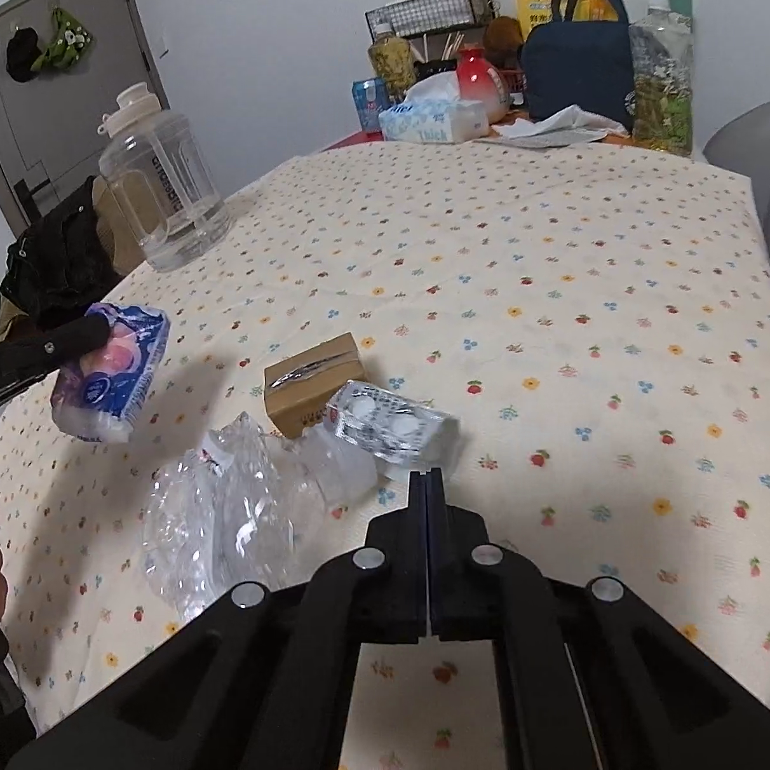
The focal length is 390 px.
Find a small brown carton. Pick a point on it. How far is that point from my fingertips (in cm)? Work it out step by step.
Where the fingertips would meet: at (422, 487), depth ≈ 12.9 cm
Small brown carton: at (317, 382), depth ≈ 16.1 cm
Forward = object depth - fingertip depth = 16.1 - 12.9 = 3.2 cm
Right of the fingertips ≈ -4.4 cm
Down from the fingertips ≈ -3.6 cm
Total distance = √(forward² + right² + down²) = √(3.2² + (-4.4)² + (-3.6)²) = 6.5 cm
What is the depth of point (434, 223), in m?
0.294
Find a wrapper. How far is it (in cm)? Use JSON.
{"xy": [114, 377], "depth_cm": 15.1}
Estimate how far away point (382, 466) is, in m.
0.155
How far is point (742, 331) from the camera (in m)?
0.166
